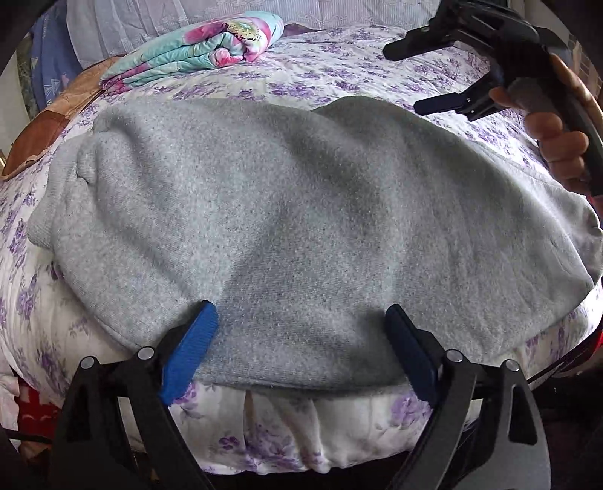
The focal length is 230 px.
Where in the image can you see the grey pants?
(301, 210)

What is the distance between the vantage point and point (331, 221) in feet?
0.42

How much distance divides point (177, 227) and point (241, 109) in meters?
0.11

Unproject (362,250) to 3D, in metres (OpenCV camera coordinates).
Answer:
(0.034, 0.002, 0.122)

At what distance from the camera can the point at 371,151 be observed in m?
0.14

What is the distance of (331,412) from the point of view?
8.7 centimetres

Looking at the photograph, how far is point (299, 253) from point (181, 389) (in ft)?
0.28

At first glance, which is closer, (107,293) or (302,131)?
(107,293)

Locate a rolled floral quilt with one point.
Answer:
(200, 45)

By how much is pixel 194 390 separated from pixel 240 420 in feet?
0.08

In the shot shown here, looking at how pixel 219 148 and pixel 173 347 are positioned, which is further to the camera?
pixel 219 148

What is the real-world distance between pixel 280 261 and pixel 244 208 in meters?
0.04

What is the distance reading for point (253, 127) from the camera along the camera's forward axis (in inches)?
5.81

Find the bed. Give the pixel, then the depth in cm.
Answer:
(338,68), 36.5 cm

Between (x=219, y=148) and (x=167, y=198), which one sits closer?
(x=167, y=198)

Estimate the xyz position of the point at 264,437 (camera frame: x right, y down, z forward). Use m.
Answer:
(-0.016, 0.089, 0.081)

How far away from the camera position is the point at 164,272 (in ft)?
0.34

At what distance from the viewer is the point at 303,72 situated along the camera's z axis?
32.4 cm

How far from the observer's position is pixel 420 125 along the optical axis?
0.491 feet

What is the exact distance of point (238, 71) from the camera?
30.4 cm
